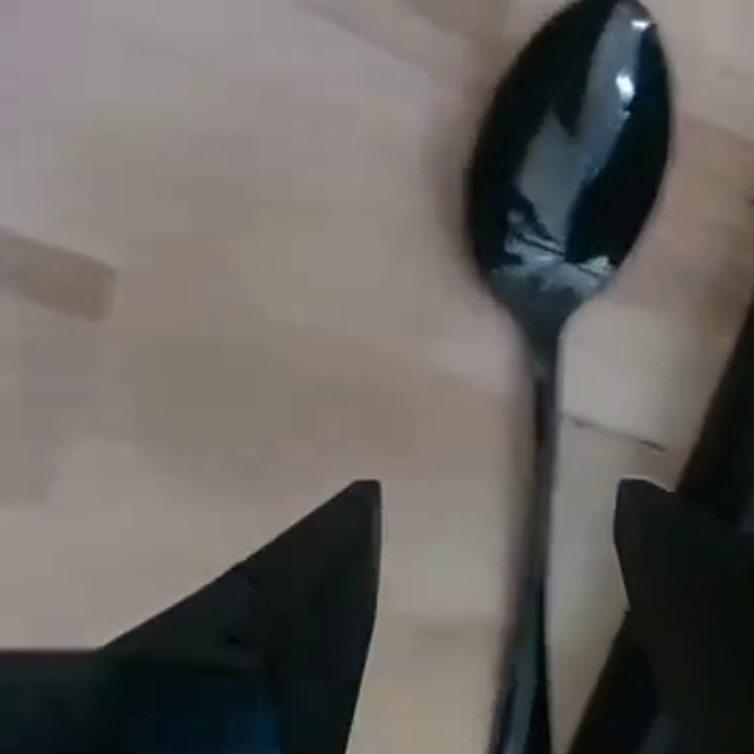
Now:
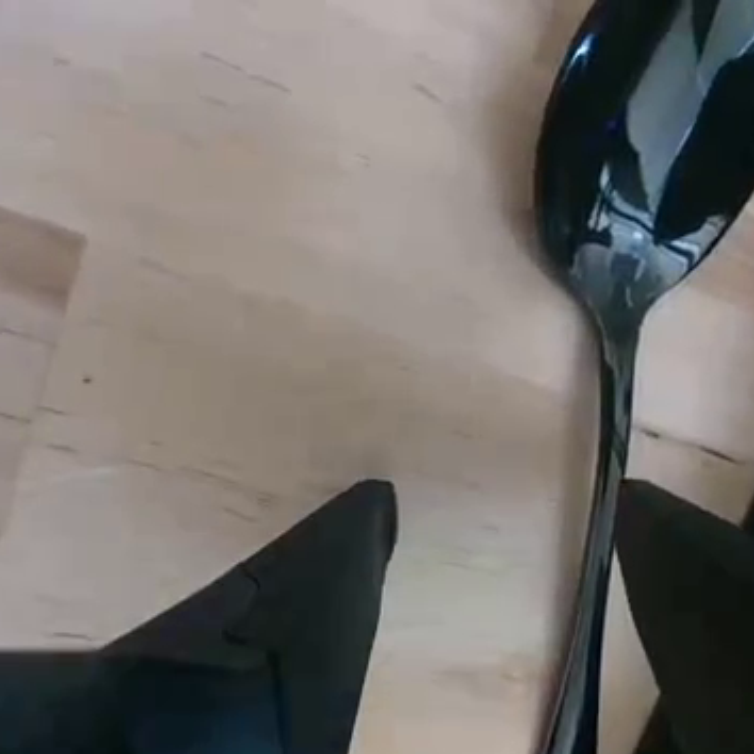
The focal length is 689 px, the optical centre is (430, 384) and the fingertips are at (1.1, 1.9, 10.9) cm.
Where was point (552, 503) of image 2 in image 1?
[500, 488]
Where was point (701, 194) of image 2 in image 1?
[598, 227]
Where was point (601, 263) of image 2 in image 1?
[519, 280]
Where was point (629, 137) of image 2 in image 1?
[523, 192]
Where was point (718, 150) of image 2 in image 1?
[615, 190]
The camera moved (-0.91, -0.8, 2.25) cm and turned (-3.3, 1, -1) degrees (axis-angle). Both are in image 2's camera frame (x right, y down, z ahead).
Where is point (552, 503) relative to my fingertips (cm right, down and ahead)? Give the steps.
Match in image 1: (500, 488)
Lens distortion: small
Corrected for the turn = (500, 488) rotated by (3.3, -1, 1) degrees = (486, 449)
Parallax in x = 486 - 552 = -66 px
Pixels from centre = 486 - 430 = 56 px
Depth = (focal length * move right - pixels from centre * move ahead) / parallax = (689 * (-0.91) - 56 * 2.25) / (-66) = (-626.99 - 126) / (-66) = -752.99 / (-66) = 11.4 cm
Right of the camera = (x - centre x) * depth / focal length = (552 - 430) * 11.4 / 689 = 2.0 cm
Down from the camera = (y - centre y) * depth / focal length = (503 - 384) * 11.4 / 689 = 2.0 cm
From the fingertips = (right, down, depth) - fingertips = (2.0, 2.0, 11.4) - (1.1, 1.9, 10.9) = (0.9, 0.1, 0.5) cm
If I closed now, would that point be between the fingertips? yes
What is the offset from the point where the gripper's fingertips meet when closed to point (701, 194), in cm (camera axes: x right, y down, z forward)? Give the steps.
Match in image 1: (598, 227)
Lens distortion: small
Corrected for the turn = (598, 227) rotated by (3.3, -1, 1) degrees = (591, 188)
Parallax in x = 591 - 701 = -110 px
Pixels from centre = 591 - 430 = 161 px
Depth = (focal length * move right - pixels from centre * move ahead) / parallax = (689 * (-0.91) - 161 * 2.25) / (-110) = (-626.99 - 362.25) / (-110) = -989.24 / (-110) = 9.0 cm
Right of the camera = (x - centre x) * depth / focal length = (701 - 430) * 9.0 / 689 = 3.5 cm
Down from the camera = (y - centre y) * depth / focal length = (194 - 384) * 9.0 / 689 = -2.5 cm
From the fingertips = (right, down, depth) - fingertips = (3.5, -2.5, 9.0) - (1.1, 1.9, 10.9) = (2.4, -4.4, -1.9) cm
If I closed now, would that point be between the fingertips? no
